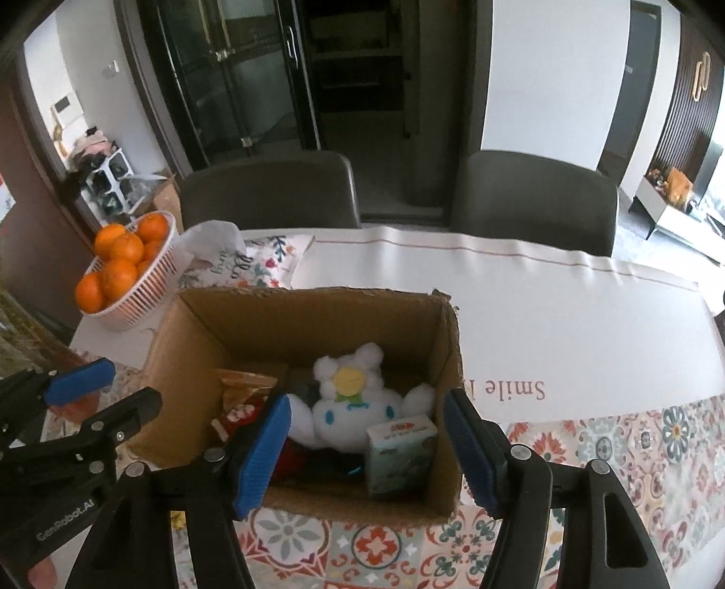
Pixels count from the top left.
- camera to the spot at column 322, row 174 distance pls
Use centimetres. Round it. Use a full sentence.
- The spot at column 322, row 174 appears at a camera distance of 45 cm.
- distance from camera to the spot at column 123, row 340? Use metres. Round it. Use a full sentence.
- The spot at column 123, row 340 sits 0.39 m from the camera.
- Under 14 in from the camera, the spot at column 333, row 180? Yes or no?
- no
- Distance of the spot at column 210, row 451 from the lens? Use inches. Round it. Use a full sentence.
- The spot at column 210, row 451 has a depth from the camera of 3 in.
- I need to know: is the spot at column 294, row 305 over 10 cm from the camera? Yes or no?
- yes
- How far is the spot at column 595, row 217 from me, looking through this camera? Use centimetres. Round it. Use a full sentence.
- In this image, the depth of the spot at column 595, row 217 is roughly 43 cm.
